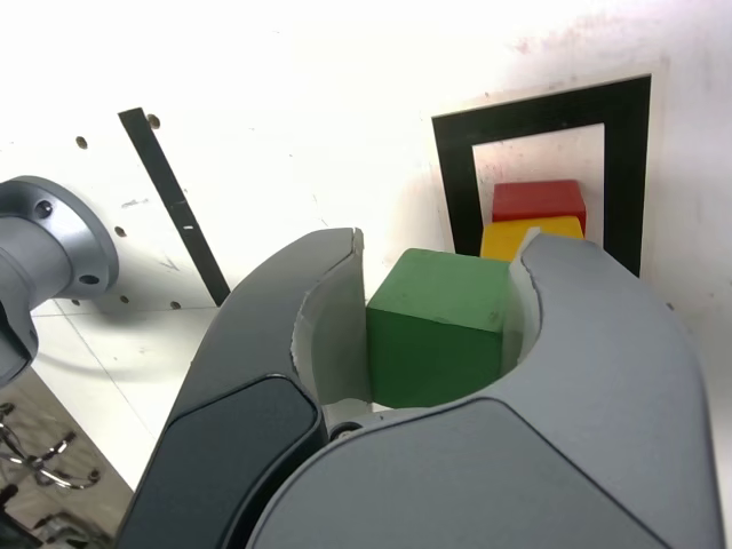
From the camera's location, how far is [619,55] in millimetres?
192

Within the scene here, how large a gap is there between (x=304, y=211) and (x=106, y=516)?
302.5 cm

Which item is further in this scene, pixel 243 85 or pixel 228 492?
pixel 243 85

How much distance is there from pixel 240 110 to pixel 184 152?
5.2 cm

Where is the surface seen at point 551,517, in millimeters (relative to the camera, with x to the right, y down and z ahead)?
(21, 27, 49)

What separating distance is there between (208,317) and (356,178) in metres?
0.179

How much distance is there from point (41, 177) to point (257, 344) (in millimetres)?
333

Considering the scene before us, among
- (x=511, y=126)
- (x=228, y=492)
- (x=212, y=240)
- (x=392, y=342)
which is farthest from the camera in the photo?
(x=212, y=240)

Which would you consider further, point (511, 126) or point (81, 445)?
point (81, 445)

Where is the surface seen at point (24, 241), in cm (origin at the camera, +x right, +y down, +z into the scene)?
(-23.3, -2.3, 30.5)

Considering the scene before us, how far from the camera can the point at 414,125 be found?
9.13 inches

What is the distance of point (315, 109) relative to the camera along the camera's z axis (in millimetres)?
241

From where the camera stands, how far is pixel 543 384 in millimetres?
64

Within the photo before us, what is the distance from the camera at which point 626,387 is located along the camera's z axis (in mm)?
62

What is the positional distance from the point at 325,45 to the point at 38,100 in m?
0.203

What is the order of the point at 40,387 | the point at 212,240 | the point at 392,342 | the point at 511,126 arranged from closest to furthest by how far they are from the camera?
1. the point at 392,342
2. the point at 511,126
3. the point at 212,240
4. the point at 40,387

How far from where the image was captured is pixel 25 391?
2060 millimetres

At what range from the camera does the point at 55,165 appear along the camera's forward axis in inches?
12.32

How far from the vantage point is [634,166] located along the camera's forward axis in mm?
214

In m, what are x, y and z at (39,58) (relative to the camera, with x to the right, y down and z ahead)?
(-0.197, -0.132, 0.270)

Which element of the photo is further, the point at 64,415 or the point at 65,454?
the point at 65,454

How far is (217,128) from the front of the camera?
26.3cm

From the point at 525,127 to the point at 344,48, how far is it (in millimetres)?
97
